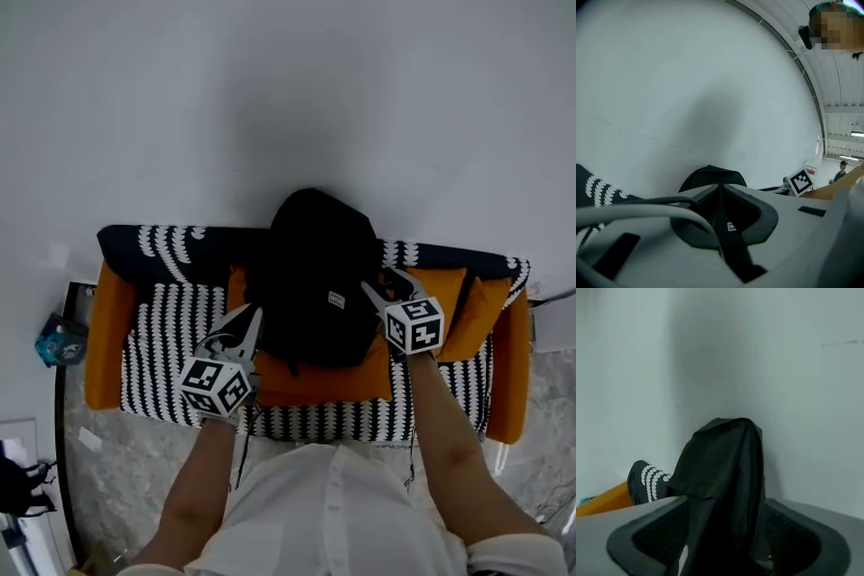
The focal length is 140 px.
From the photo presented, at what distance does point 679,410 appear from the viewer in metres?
0.42

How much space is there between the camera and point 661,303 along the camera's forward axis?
33.7cm

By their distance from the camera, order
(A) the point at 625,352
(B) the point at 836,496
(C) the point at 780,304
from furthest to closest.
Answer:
(A) the point at 625,352 → (B) the point at 836,496 → (C) the point at 780,304

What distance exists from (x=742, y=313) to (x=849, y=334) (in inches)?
7.40

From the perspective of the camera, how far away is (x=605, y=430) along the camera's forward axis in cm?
113.7

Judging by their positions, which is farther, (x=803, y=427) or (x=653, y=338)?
(x=653, y=338)

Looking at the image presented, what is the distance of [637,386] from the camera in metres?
0.57

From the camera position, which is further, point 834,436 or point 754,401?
point 754,401

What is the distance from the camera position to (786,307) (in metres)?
0.17

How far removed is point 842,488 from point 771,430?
174 mm

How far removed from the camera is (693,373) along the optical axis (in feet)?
1.13

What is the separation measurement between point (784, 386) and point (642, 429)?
639mm

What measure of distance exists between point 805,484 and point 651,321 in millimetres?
644

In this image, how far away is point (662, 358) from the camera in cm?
40.3

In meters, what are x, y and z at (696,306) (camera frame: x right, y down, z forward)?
(-0.060, -0.298, 0.271)

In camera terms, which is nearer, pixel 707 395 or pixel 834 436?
pixel 834 436

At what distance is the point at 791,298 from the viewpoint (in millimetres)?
159

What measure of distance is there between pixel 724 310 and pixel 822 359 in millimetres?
214

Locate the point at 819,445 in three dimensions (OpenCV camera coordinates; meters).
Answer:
(0.167, 0.025, 0.212)

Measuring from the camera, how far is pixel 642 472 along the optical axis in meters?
0.70

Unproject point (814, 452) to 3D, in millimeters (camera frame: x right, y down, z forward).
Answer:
(164, 37, 218)

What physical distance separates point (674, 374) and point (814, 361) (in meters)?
0.35

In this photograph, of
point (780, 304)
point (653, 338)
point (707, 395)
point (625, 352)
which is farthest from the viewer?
point (625, 352)
